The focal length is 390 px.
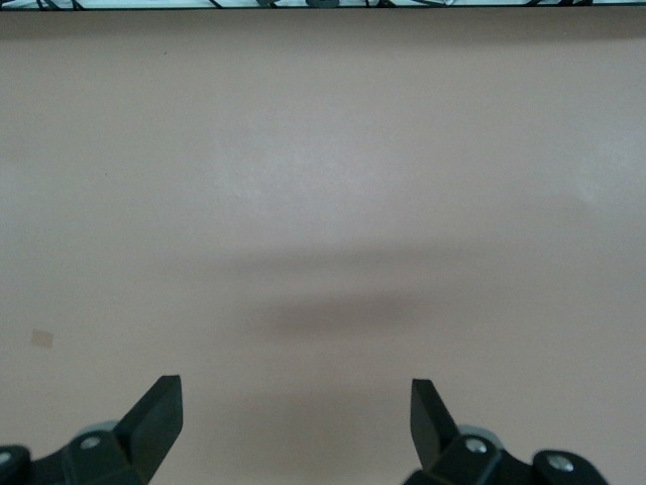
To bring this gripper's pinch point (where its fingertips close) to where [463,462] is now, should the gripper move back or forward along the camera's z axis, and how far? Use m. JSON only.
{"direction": "back", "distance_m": 0.066}

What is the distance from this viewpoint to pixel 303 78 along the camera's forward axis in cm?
55.5

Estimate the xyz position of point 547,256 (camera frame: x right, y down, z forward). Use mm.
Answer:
(337, 18, 590)

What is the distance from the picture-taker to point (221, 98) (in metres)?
0.55

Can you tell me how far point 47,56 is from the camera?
53.9 cm

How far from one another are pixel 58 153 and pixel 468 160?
592mm

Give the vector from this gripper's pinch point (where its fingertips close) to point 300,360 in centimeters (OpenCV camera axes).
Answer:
(-2.7, 11.5, 42.3)

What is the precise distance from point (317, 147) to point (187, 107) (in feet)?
0.63

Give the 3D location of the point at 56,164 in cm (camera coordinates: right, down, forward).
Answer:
(-38.4, -11.4, 55.2)

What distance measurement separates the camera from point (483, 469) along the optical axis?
95 millimetres

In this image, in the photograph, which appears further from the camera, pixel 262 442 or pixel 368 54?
pixel 262 442

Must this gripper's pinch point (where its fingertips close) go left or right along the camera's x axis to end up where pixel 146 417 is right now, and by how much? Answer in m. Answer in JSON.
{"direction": "left", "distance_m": 0.045}

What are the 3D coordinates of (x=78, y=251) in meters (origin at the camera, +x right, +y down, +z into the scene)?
(-0.359, 0.010, 0.563)

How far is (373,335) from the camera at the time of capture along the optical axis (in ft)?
1.93

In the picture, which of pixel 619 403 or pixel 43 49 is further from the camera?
pixel 619 403

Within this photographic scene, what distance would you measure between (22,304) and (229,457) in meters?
0.38

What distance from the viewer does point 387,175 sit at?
571 mm

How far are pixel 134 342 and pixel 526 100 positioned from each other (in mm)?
679

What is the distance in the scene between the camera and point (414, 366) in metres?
0.59

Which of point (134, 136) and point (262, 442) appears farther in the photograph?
point (262, 442)

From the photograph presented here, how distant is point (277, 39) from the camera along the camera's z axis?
1.801 ft

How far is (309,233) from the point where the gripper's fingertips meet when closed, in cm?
41.7

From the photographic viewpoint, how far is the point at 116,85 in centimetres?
54.6

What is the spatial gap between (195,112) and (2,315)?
1.343 ft

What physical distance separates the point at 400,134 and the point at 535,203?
9.02 inches
